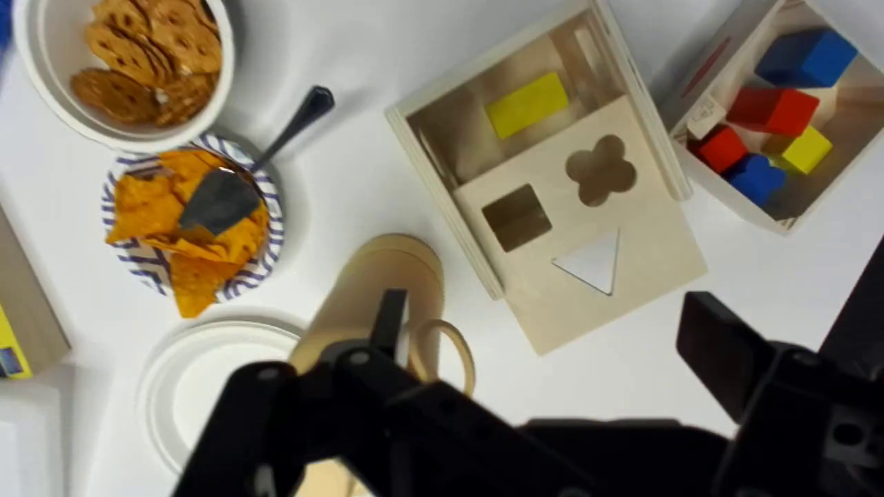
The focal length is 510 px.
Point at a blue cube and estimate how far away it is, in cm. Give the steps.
Position in the image: (806, 58)
Edges: (806, 30), (806, 88)
Size in pixels = 88 - 30 = 58 px
Actual size: about 4.2 cm
Depth = focal length * actual size / size in pixels = 510 * 4.2 / 58 = 36.9 cm
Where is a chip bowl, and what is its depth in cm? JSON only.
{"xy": [274, 227], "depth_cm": 42.8}
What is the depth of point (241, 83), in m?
0.429
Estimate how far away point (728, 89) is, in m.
0.428
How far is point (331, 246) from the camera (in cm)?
47.1
